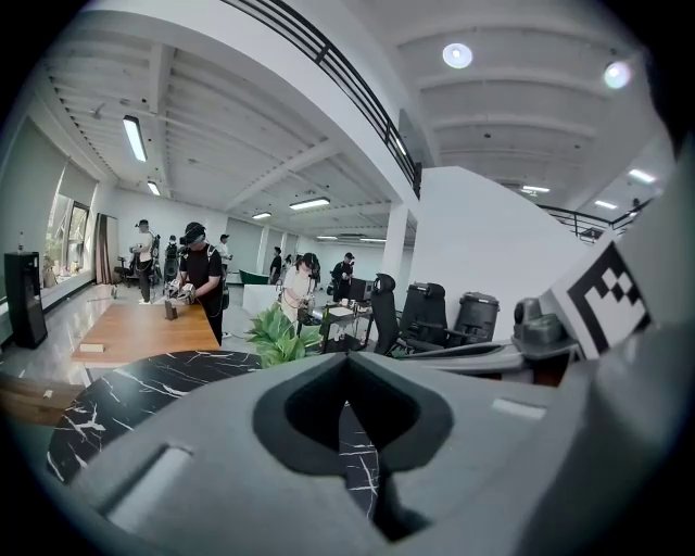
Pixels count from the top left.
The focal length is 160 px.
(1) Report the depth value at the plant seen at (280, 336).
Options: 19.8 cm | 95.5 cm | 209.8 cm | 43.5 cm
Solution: 43.5 cm
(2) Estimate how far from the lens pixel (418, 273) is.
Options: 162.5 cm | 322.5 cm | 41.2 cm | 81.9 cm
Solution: 322.5 cm
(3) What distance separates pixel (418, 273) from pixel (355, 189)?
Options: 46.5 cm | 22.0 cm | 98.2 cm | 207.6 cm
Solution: 207.6 cm
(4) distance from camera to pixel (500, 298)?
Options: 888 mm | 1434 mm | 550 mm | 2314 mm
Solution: 2314 mm
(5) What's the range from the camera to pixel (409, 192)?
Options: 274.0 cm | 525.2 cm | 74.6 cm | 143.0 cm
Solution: 274.0 cm
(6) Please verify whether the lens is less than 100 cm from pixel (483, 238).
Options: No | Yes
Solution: No
